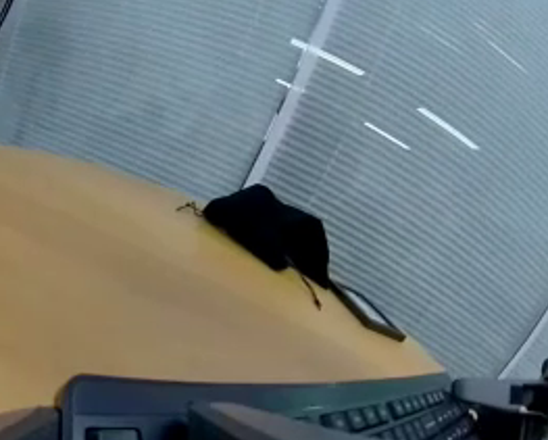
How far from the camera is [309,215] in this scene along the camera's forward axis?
57.7cm

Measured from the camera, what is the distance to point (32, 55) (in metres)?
0.769

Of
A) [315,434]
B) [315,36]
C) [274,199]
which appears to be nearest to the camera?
[315,434]

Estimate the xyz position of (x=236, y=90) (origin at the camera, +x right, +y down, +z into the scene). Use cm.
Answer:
(-8.4, -35.7, 87.4)

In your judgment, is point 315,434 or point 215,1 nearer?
point 315,434

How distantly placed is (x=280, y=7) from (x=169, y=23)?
1.012 feet

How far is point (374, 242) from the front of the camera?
3.173ft

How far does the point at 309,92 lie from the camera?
2.941ft

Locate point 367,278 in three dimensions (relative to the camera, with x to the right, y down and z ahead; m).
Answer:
(0.277, 0.163, 0.979)

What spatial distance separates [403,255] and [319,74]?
1.792 feet

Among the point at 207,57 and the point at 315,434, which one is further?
the point at 207,57

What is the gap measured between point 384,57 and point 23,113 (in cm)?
110.7

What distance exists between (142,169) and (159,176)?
2.15 inches

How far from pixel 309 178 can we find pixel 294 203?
7.9 centimetres

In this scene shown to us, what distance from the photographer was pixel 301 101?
35.32 inches

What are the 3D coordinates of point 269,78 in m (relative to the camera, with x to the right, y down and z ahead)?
(0.008, -0.384, 0.879)

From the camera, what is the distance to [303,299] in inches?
17.44

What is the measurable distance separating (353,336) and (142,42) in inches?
35.46

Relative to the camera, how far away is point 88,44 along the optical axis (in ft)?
2.610

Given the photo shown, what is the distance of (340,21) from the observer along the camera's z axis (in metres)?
0.874

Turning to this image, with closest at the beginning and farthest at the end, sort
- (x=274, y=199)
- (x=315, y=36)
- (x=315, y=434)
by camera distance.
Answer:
(x=315, y=434), (x=274, y=199), (x=315, y=36)

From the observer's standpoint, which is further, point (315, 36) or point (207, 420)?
point (315, 36)

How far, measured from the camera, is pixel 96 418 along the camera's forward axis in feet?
0.245
